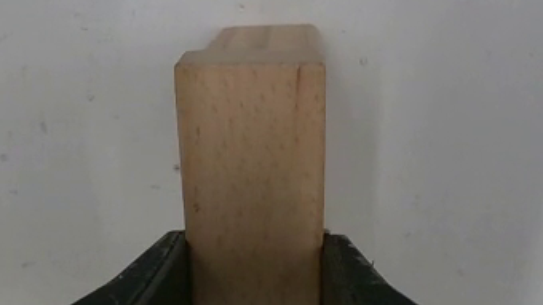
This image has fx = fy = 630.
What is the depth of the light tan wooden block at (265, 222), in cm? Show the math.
Physical size ≈ 2.9 cm
Edge pixels: (186, 222), (321, 222)
Apparent size = 321 - 186 = 135 px
Distance from the camera = focal length · physical size / apparent size = 630 · 2.9 / 135 = 13.5 cm
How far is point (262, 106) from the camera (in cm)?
12.5
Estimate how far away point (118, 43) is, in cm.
20.6
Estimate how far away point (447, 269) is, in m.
0.230
